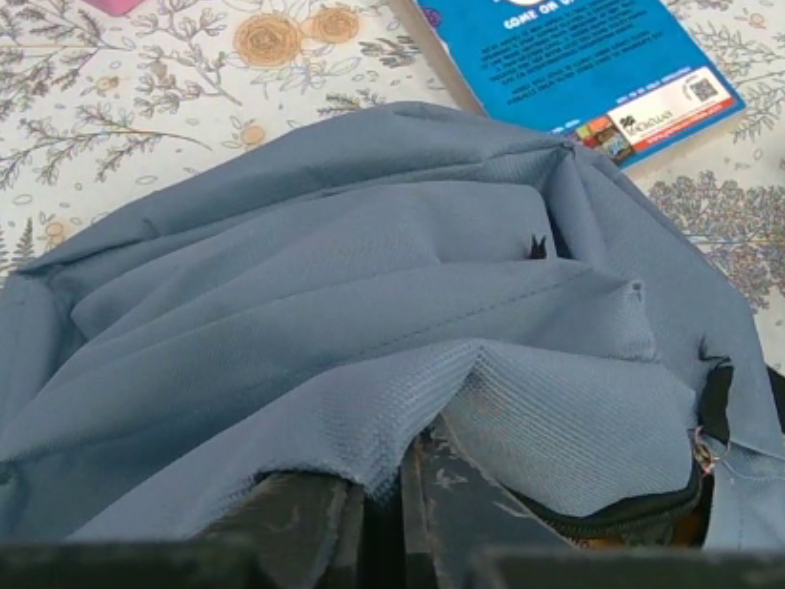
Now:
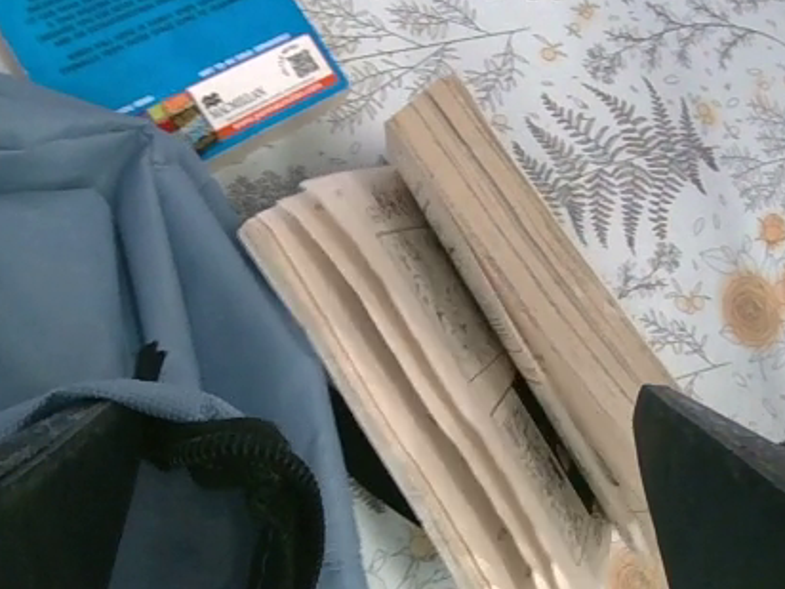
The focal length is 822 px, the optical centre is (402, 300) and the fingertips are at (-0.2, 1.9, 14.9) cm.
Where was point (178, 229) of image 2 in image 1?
[600, 206]
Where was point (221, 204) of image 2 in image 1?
[635, 192]
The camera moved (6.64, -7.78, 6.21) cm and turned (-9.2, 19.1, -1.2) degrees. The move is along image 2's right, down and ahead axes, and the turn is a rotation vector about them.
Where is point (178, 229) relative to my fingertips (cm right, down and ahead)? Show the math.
Same point in image 1: (600, 206)
Lens distortion: small
With the camera's turn undone = (600, 206) rotated by (9.2, -19.1, 1.2) degrees = (327, 73)
Shift in y = 73 − 229 = -156 px
Pixels from centre = 73 − 300 = -227 px
Depth = (focal length × move down − pixels from centre × move ahead) ÷ shift = (822 × (-7.78) − (-227) × 6.21) ÷ (-156) = (-6395.16 − (-1409.67)) ÷ (-156) = -4985.49 ÷ (-156) = 32.0 cm
Right of the camera = (x − centre x) × depth ÷ focal length = (178 − 402) × 32.0 ÷ 822 = -8.7 cm
Down from the camera = (y − centre y) × depth ÷ focal length = (229 − 300) × 32.0 ÷ 822 = -2.8 cm
Offset = (right, down, depth) − fingertips = (-8.7, -2.8, 32.0) − (-0.2, 1.9, 14.9) = (-8.5, -4.7, 17.1) cm
Between the fingers? no
